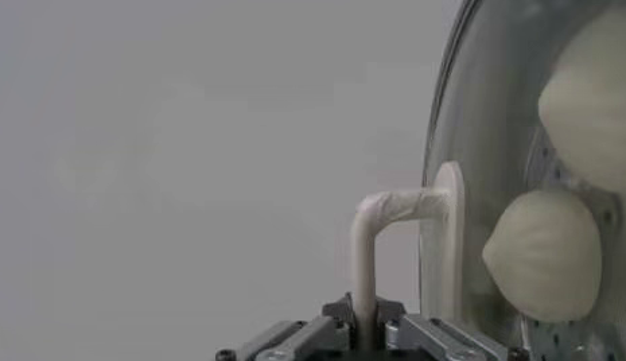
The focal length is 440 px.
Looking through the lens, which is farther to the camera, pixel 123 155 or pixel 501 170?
pixel 123 155

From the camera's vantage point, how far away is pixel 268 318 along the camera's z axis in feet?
1.609

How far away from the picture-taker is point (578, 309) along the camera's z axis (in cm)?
22.2

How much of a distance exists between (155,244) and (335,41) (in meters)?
0.308

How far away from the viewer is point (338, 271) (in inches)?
19.59

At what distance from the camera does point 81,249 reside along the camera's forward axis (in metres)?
0.491

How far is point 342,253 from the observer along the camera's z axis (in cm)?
50.0

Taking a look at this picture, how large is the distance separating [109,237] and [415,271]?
0.343 meters

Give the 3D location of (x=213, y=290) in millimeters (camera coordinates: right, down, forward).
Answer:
(-110, 122, 491)

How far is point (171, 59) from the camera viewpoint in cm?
51.7

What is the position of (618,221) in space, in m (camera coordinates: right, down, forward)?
(0.149, 0.020, 0.206)

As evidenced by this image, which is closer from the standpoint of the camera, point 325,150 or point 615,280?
point 615,280

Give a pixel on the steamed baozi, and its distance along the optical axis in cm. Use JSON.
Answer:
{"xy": [544, 256], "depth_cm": 21.8}

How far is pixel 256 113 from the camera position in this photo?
1.682 ft

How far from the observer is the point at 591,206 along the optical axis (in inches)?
8.78

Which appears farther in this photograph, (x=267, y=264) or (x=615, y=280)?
(x=267, y=264)

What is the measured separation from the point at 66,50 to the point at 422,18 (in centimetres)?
40.6

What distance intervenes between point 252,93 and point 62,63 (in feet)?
0.693
